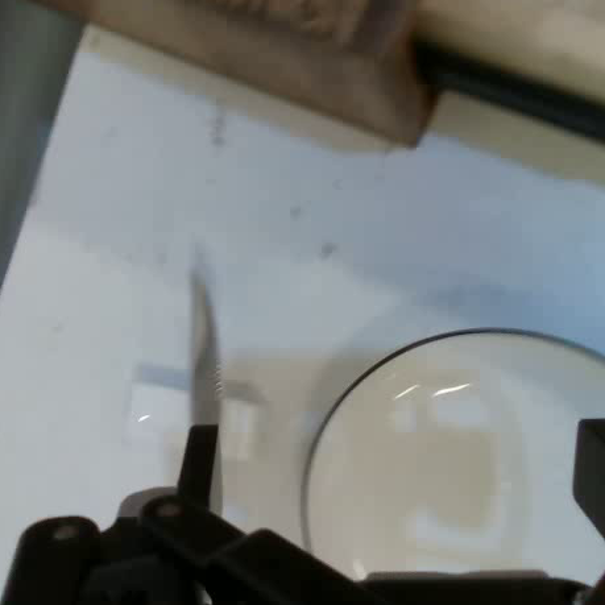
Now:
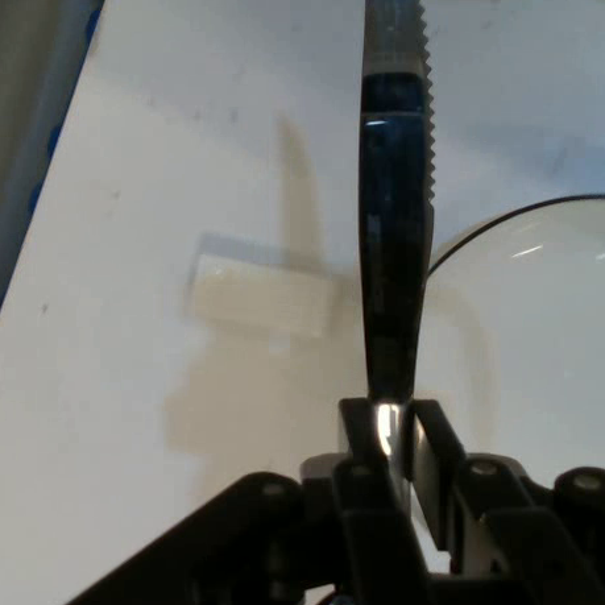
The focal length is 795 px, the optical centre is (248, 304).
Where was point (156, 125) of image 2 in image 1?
[95, 262]
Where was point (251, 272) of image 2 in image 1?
[180, 398]
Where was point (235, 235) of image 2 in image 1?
[167, 362]
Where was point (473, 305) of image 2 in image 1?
[384, 429]
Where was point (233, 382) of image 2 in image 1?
hidden
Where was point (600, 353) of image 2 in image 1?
[503, 476]
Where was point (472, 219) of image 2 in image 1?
[381, 348]
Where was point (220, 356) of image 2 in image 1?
[155, 479]
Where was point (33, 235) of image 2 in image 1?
out of view
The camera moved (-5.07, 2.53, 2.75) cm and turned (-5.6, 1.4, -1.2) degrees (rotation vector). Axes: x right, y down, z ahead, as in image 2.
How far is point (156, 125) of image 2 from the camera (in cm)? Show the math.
Same point in image 1: (95, 262)
Lens distortion: small
Corrected for the turn = (95, 262) rotated by (5.6, -1.4, 1.2) degrees = (75, 180)
Disparity in x = 75 - 156 = -81 px
Pixels from centre = 75 - 248 = -173 px
Depth = (focal length · move right - pixels from centre · move ahead) / disparity = (795 · (-5.07) - (-173) · 2.75) / (-81) = (-4030.65 - (-475.75)) / (-81) = -3554.9 / (-81) = 43.9 cm
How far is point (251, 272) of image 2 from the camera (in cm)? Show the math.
Same point in image 1: (180, 398)
Lens distortion: small
Corrected for the turn = (180, 398) rotated by (5.6, -1.4, 1.2) degrees = (160, 318)
Disparity in x = 160 - 251 = -91 px
Pixels from centre = 160 - 248 = -88 px
Depth = (focal length · move right - pixels from centre · move ahead) / disparity = (795 · (-5.07) - (-88) · 2.75) / (-91) = (-4030.65 - (-242)) / (-91) = -3788.65 / (-91) = 41.6 cm
